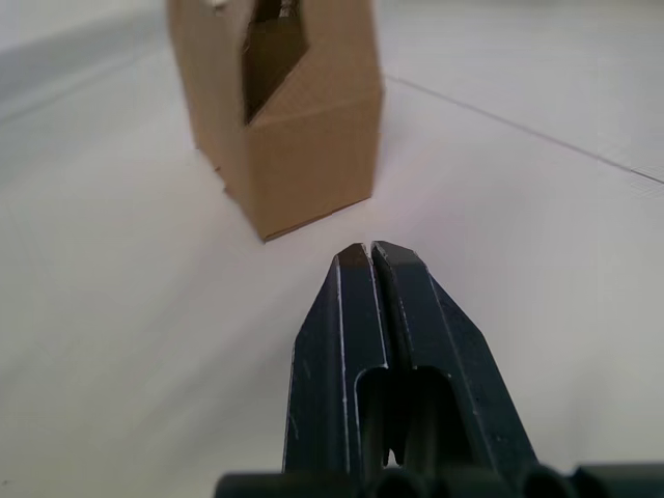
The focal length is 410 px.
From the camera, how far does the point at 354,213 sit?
0.230 metres

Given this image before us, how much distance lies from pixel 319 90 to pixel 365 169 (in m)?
0.055

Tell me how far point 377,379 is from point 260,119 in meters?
0.138

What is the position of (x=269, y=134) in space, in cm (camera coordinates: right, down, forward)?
(-2.8, -4.9, 17.7)

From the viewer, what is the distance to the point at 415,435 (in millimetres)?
62

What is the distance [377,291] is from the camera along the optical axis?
0.072 metres

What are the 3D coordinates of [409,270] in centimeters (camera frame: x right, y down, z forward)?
(1.5, 0.5, 7.7)

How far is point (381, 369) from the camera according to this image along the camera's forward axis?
0.196ft

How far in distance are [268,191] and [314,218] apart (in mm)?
37

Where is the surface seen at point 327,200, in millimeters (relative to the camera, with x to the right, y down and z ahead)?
(-3, -24, 219)

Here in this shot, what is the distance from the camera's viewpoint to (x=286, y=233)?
0.718 feet

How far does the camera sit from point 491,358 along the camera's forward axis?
64 millimetres

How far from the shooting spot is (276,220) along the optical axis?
0.210 meters

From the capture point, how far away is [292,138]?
0.602 ft

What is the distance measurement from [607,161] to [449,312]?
0.275m

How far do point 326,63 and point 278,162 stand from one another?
4.8cm

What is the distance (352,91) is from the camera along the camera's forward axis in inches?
7.27

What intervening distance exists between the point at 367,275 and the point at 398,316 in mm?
12
